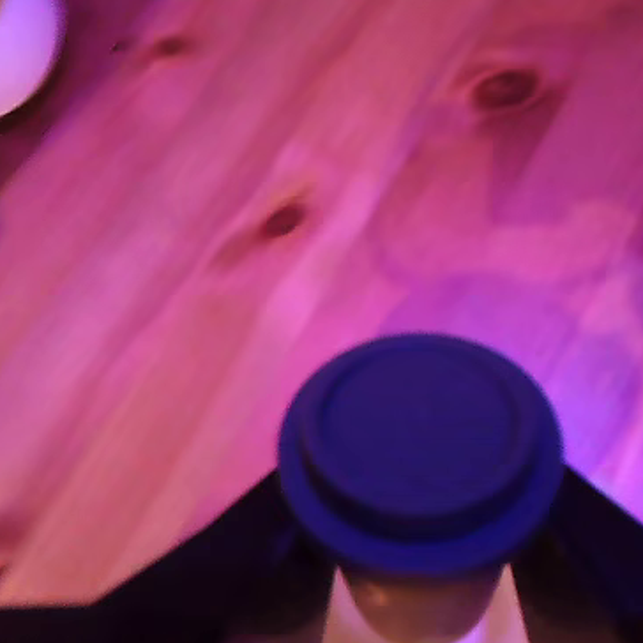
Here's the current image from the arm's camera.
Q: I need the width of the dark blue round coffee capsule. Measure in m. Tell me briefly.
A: Around 0.031m across.
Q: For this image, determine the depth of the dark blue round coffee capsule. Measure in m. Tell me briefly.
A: About 0.082m from the camera.
